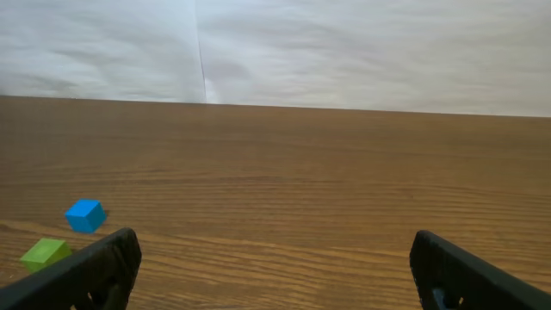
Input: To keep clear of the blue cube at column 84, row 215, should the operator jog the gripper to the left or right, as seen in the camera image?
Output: right
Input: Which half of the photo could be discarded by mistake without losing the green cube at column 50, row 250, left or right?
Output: right
